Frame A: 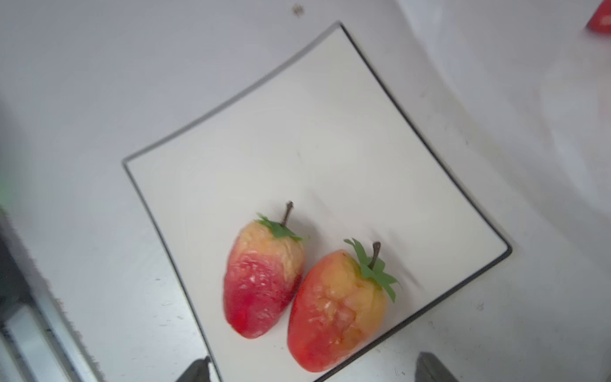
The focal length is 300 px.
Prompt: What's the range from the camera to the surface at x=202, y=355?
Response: approx. 21.1 cm

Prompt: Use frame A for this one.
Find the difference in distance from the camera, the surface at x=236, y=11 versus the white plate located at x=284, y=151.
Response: approx. 4.1 cm

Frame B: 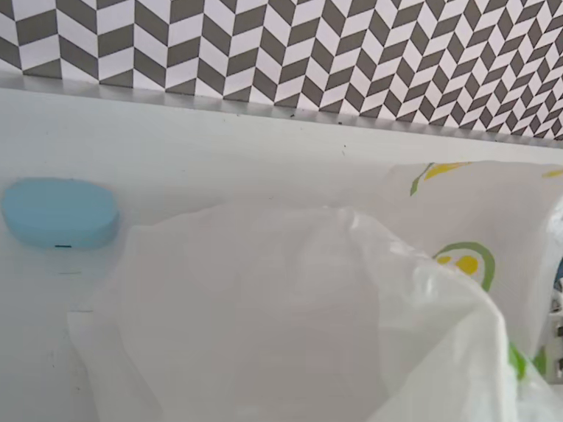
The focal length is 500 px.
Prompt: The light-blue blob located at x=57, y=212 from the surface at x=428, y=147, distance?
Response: approx. 37.2 cm

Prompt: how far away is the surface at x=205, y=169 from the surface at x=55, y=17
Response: approx. 14.8 cm

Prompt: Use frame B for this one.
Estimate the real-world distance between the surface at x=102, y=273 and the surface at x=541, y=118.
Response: approx. 59.4 cm

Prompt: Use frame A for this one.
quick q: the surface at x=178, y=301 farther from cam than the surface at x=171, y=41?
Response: no

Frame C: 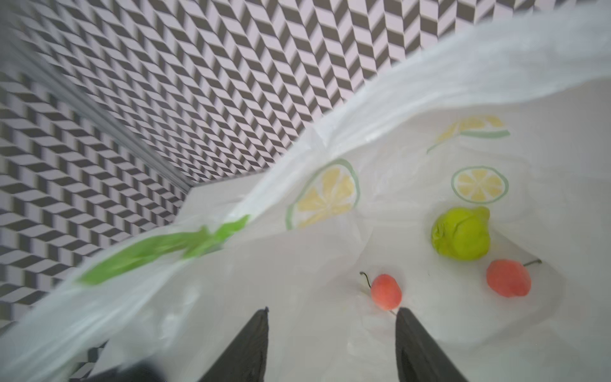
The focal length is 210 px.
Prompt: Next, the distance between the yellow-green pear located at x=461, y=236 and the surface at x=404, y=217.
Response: approx. 9.3 cm

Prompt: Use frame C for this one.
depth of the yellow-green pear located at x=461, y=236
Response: approx. 25.2 cm

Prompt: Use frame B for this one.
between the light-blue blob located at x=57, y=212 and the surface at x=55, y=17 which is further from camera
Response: the surface at x=55, y=17

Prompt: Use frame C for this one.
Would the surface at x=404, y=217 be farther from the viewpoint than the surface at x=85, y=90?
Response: no

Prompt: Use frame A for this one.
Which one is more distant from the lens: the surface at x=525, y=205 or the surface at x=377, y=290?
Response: the surface at x=525, y=205

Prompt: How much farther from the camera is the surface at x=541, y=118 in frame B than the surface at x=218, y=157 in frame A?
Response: 41.6 cm

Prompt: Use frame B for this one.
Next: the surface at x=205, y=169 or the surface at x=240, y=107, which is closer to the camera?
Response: the surface at x=205, y=169

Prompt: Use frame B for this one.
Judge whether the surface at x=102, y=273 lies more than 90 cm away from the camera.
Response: no

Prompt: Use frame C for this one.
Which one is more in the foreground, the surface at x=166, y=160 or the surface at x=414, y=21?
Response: the surface at x=414, y=21

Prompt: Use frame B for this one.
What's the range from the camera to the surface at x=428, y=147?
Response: approx. 57.3 cm

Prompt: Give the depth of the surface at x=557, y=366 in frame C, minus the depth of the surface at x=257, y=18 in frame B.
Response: -29.0 cm

